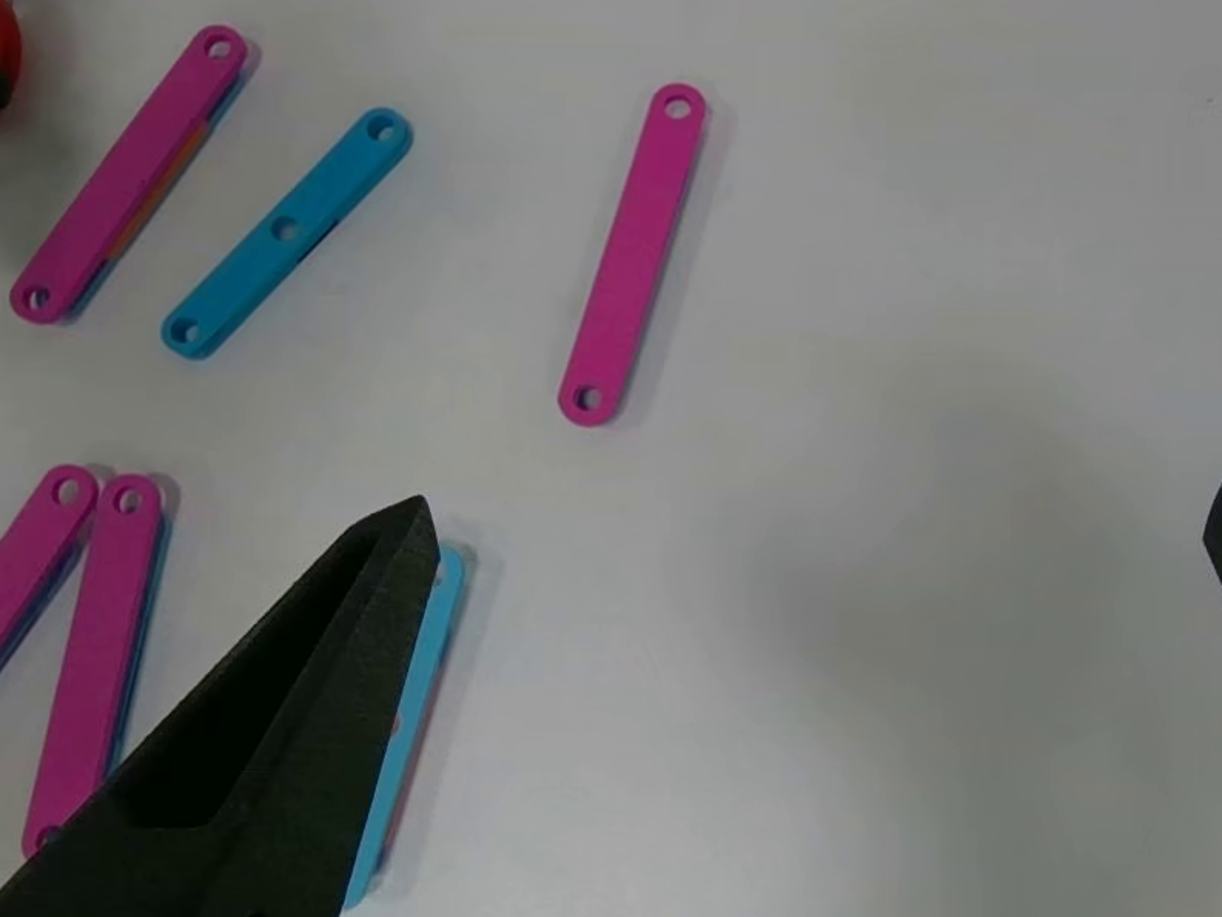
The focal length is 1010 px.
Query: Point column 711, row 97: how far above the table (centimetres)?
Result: 0 centimetres
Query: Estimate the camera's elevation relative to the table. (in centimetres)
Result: 33 centimetres
